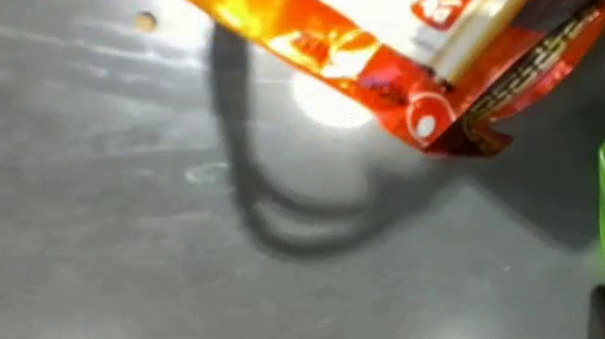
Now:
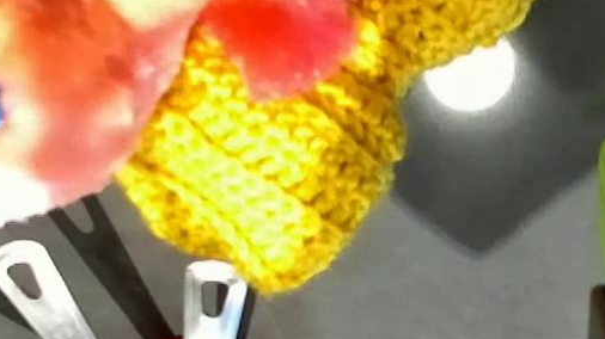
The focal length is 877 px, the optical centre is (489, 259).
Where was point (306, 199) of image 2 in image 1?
out of view
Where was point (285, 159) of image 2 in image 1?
out of view
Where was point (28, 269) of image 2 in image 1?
out of view
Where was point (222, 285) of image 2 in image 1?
out of view
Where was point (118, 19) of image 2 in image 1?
out of view
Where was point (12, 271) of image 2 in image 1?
out of view
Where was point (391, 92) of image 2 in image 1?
out of view
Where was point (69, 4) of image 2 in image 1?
out of view
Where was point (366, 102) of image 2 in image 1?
out of view
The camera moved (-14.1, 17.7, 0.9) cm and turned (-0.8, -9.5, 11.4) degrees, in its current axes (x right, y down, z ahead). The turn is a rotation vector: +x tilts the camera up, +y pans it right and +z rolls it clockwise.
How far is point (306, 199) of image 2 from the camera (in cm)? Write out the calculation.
Same point in image 1: out of view, so can't triangulate
Estimated depth ≈ 26.9 cm
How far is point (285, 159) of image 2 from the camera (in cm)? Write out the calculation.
Same point in image 1: out of view, so can't triangulate
Estimated depth ≈ 26.2 cm
